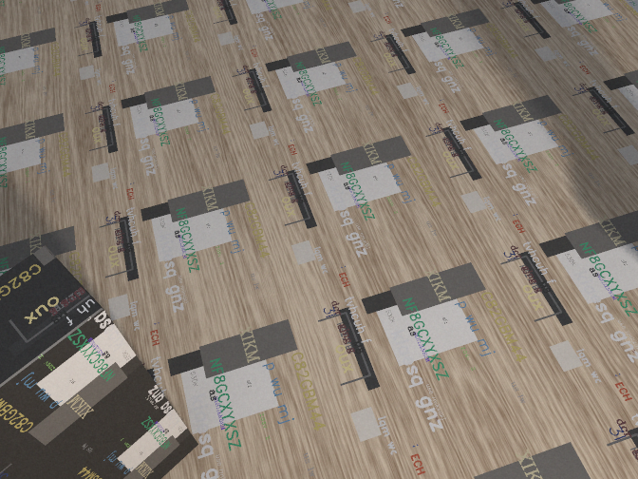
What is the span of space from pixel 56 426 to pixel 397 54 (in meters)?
0.554

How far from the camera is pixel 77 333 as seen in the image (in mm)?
312

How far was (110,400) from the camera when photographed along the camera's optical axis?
365 millimetres

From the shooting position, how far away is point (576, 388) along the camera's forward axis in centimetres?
48.5

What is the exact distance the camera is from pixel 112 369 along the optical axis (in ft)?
1.147

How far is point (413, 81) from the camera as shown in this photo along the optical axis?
2.317ft

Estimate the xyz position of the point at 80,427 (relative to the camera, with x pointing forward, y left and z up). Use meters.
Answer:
(0.358, 0.134, -0.105)

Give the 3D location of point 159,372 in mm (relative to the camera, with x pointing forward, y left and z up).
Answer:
(521, 131, -108)

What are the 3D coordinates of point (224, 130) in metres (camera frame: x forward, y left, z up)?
(0.682, 0.101, 0.117)

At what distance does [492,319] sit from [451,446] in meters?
0.114

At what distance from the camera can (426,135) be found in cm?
65.5

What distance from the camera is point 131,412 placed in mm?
389

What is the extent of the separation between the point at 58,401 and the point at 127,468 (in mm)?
114

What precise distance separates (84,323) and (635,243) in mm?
468

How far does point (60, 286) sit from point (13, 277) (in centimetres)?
2.7

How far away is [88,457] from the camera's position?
382 mm

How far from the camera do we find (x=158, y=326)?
1.792 ft
